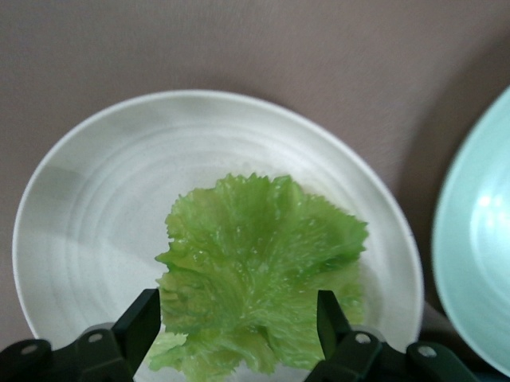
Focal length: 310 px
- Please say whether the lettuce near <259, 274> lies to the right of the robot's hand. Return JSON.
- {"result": true}
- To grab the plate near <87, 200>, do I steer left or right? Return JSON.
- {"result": "left"}
